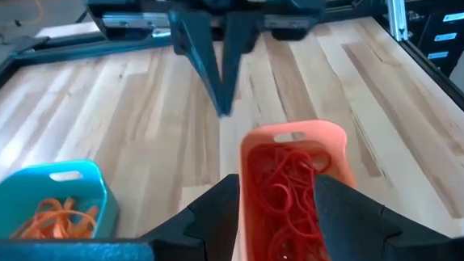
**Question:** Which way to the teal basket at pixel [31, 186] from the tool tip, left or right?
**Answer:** Left.

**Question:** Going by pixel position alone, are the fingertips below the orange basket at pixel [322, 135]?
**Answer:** Yes.

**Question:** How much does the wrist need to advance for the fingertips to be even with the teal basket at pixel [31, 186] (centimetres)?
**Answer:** 14 centimetres.

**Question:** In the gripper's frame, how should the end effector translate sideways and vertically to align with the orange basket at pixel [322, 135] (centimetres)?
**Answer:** Right: 6 centimetres / down: 3 centimetres.

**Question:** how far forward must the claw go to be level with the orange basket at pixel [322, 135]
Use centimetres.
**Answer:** 16 centimetres.

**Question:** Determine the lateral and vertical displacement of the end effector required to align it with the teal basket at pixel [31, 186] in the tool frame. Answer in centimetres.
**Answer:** Left: 24 centimetres / down: 8 centimetres.

